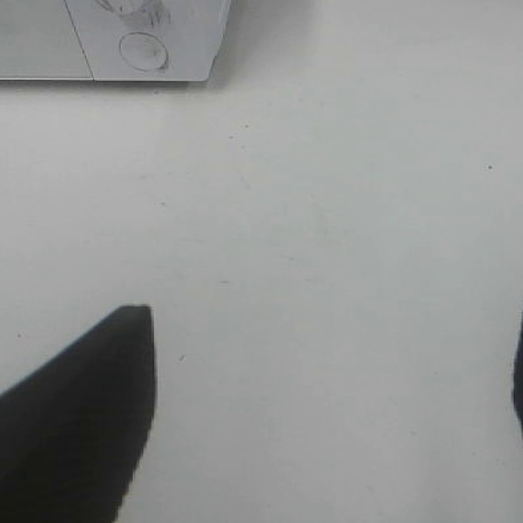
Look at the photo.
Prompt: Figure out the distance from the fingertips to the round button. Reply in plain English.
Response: From the fingertips, the distance to the round button comes to 43.8 centimeters.

